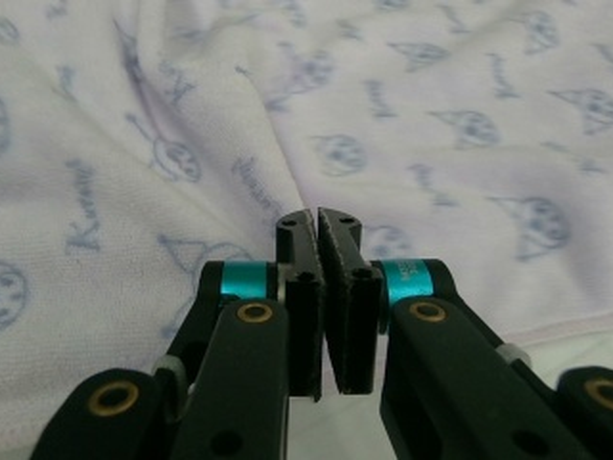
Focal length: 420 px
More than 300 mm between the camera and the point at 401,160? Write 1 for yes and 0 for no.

0

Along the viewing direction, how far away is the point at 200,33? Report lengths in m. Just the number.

0.199

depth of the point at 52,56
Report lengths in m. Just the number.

0.177

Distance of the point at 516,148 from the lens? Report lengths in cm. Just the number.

17.7

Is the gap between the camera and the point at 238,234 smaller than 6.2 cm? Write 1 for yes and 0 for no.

0

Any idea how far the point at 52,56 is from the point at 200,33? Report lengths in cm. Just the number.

6.8

